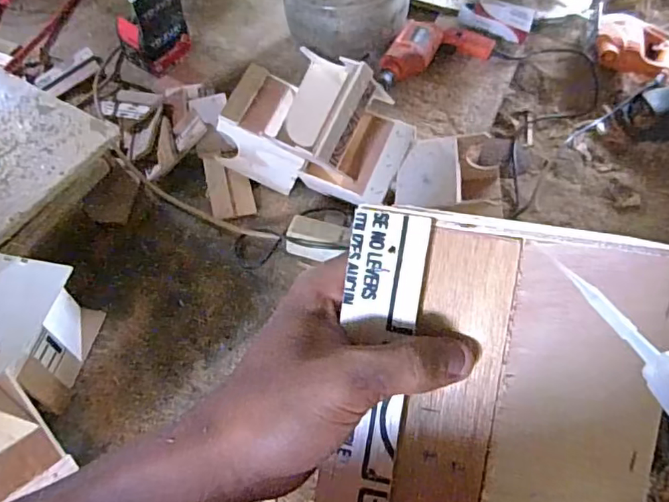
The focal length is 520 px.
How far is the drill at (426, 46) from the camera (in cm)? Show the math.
Endpoints: (377, 75), (495, 41)
True span: about 24.1 cm
Span in pixels = sqrt((495 - 377)^2 + (75 - 41)^2) = 123 px
Depth = focal length * true span / span in pixels = 520 * 24.1 / 123 = 101.9 cm
